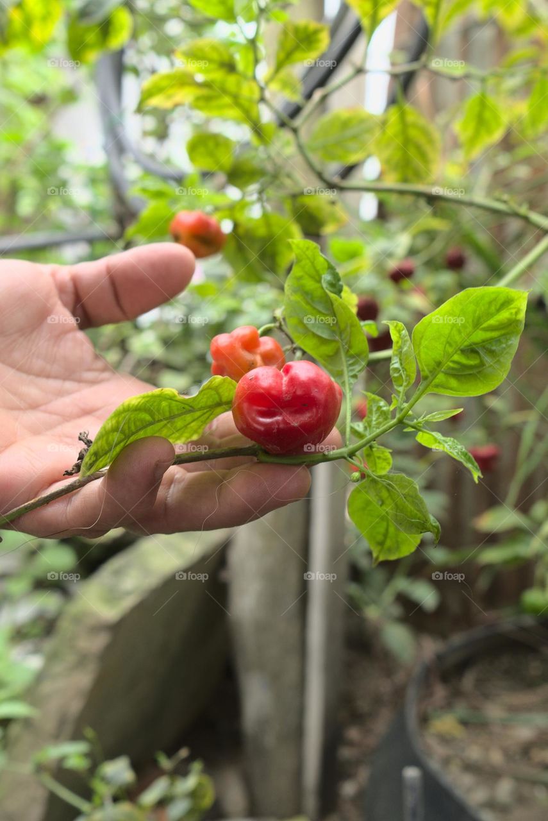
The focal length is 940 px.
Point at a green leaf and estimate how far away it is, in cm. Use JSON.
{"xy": [159, 419], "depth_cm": 32.0}
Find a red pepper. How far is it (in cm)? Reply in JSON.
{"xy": [287, 407], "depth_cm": 32.8}
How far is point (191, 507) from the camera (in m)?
0.354
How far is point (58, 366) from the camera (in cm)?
46.2
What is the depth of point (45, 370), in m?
0.459
